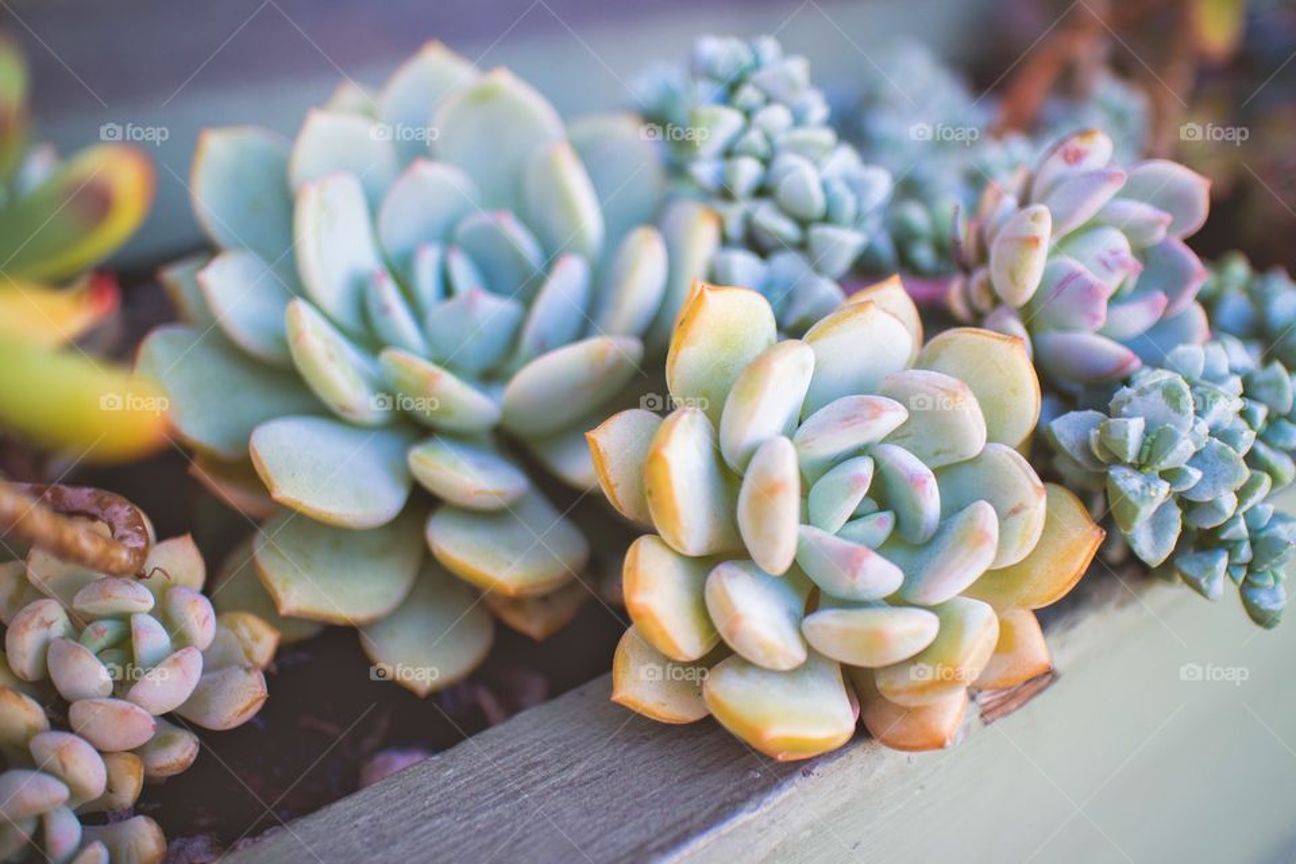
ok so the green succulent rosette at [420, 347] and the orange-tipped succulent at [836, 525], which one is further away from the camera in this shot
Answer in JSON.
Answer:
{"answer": "green succulent rosette"}
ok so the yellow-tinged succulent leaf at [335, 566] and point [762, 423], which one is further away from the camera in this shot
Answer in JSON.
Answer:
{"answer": "yellow-tinged succulent leaf at [335, 566]"}
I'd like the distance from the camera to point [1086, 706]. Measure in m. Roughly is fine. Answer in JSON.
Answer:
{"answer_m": 0.28}
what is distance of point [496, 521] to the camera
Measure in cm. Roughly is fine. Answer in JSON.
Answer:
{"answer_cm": 28}
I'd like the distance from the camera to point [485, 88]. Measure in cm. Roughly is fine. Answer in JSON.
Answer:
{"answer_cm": 30}
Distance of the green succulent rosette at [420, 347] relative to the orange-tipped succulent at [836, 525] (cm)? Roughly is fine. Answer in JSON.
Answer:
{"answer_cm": 10}
